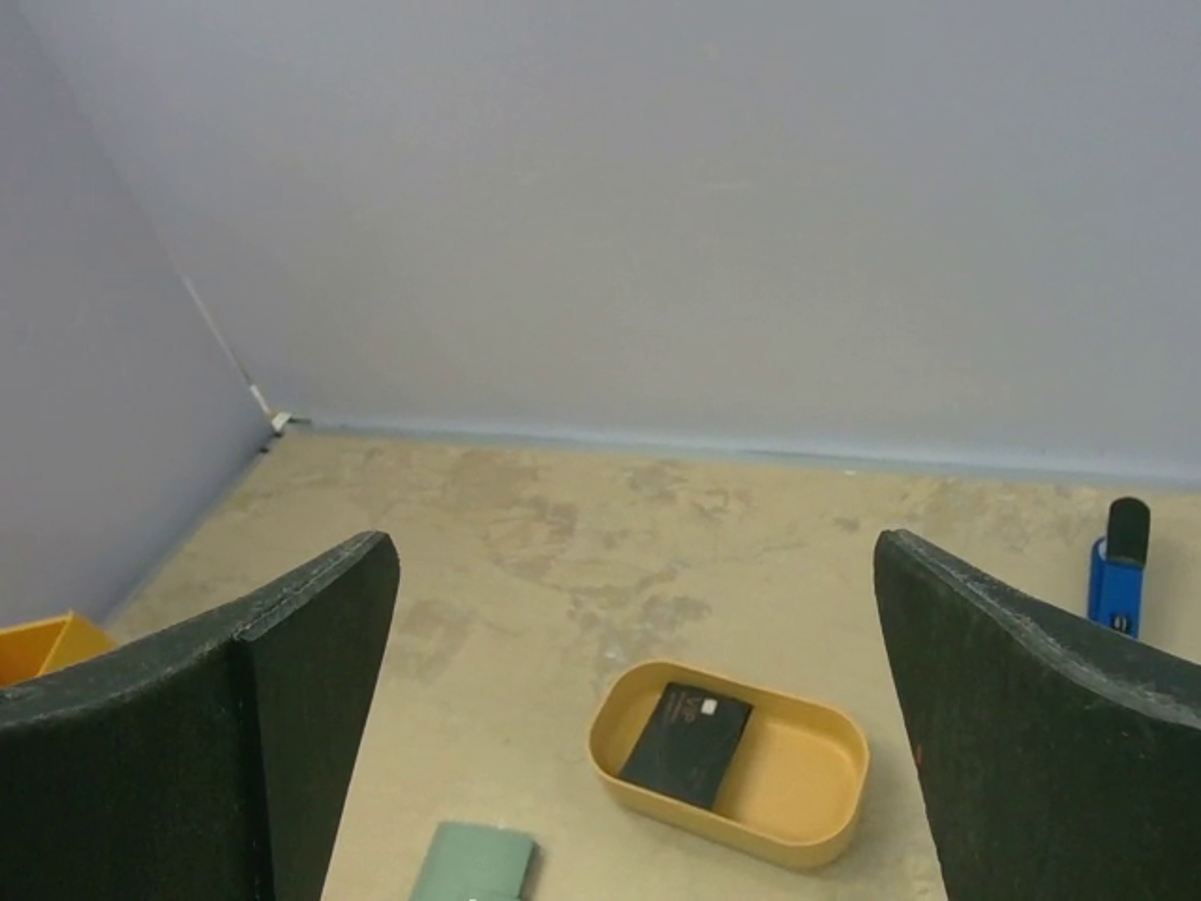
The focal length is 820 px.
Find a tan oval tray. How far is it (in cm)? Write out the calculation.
Location: (783, 817)
Endpoints: (595, 715), (860, 804)
Apparent size = sqrt((860 - 595)^2 + (804 - 715)^2) = 280 px
Real size: about 19.2 cm
Distance from the camera = focal length * real size / apparent size = 820 * 19.2 / 280 = 56.2 cm
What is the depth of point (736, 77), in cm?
60.6
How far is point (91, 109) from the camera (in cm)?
81.2
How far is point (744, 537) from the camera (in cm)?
74.2
